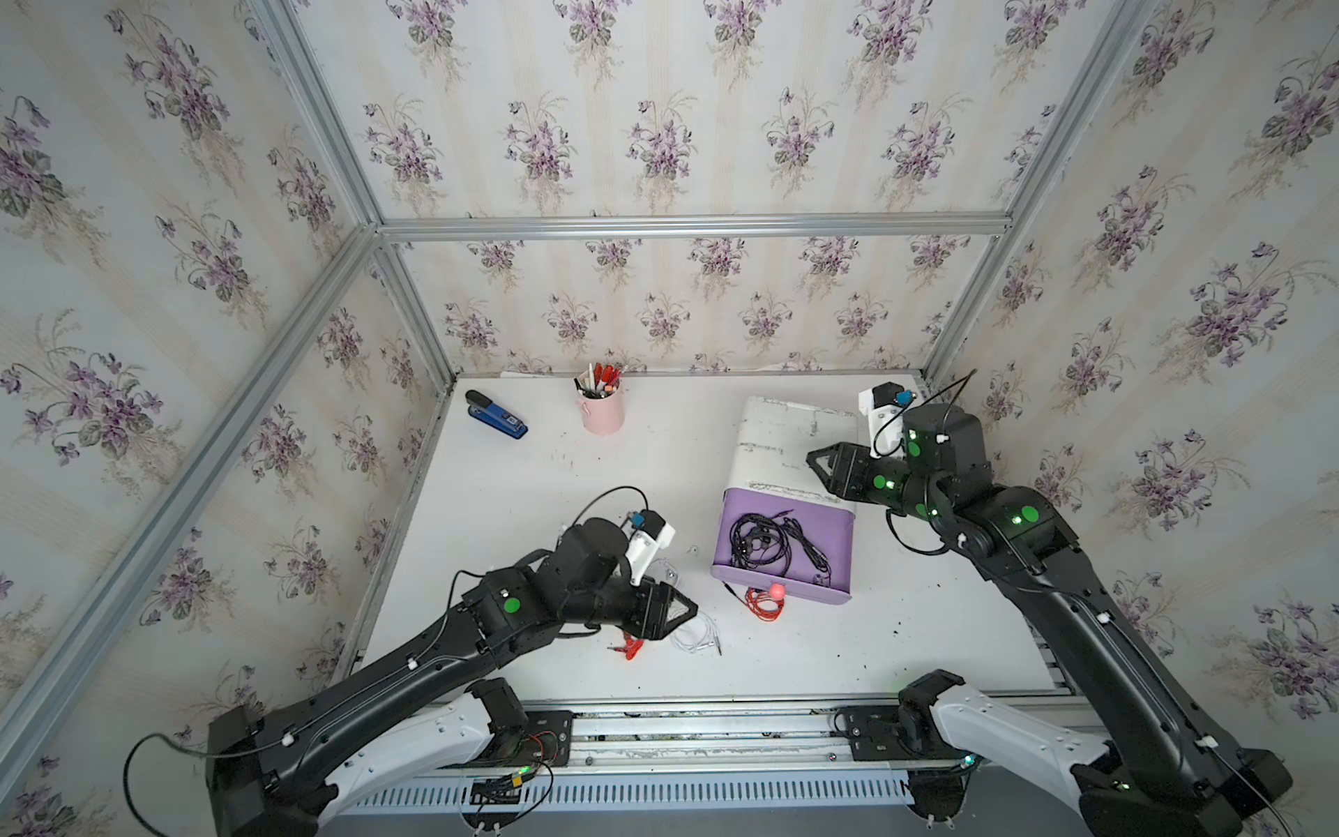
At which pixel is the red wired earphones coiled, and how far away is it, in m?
(768, 605), 0.880 m
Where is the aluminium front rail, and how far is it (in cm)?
(613, 734), 76.3 cm
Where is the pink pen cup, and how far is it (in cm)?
(600, 417), 112.3 cm
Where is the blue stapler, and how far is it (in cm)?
(482, 409), 111.8 cm
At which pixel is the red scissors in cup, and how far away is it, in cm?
(607, 374), 106.2 cm
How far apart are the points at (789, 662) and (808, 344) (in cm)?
71.2
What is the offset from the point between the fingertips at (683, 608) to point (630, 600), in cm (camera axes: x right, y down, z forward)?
-6.6, -3.9, -8.1
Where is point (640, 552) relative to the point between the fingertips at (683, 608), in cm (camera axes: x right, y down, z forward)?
-5.6, -8.7, -4.3
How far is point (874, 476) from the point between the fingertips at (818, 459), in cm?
11.7
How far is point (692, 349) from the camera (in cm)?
122.4
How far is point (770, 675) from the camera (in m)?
0.81
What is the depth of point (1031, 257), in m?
0.95
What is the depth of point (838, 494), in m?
0.60
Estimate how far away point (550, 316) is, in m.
1.14
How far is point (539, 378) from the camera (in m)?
1.25
